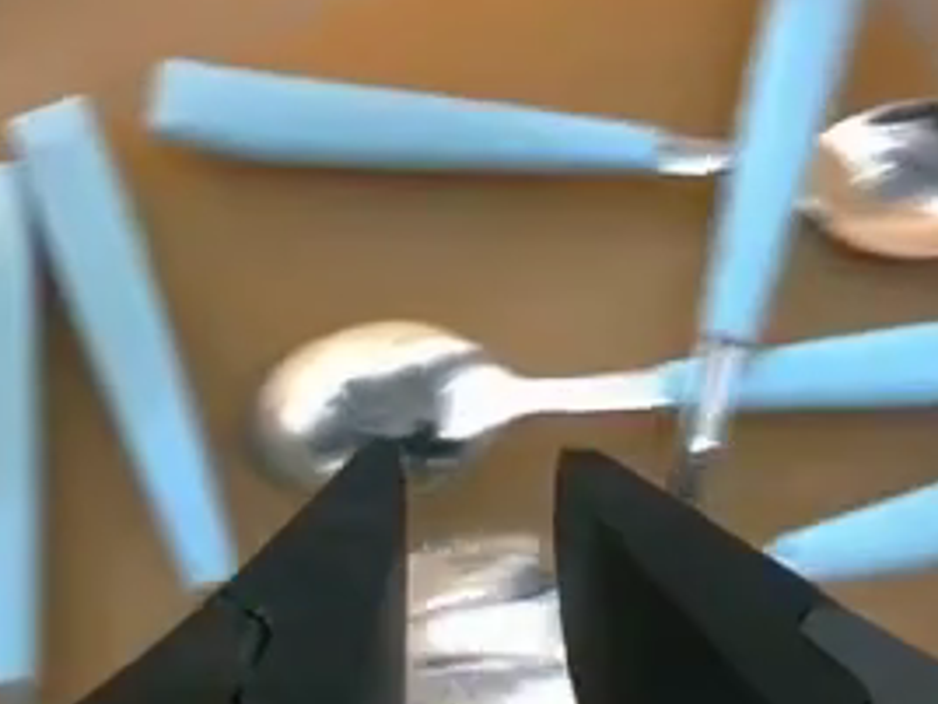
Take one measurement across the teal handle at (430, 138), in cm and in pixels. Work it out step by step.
True span ≈ 8.9 cm
Edges: (153, 101), (653, 169)
Apparent span = sqrt((653 - 153)^2 + (169 - 101)^2) = 505 px
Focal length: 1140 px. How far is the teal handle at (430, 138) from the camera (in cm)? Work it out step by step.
Depth = focal length * true span / apparent span = 1140 * 8.9 / 505 = 20.1 cm
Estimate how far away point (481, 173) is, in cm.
20.5
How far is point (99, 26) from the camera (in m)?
0.200
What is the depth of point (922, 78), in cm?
20.5
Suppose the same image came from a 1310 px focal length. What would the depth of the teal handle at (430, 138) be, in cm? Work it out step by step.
Depth = focal length * true span / apparent span = 1310 * 8.9 / 505 = 23.1 cm
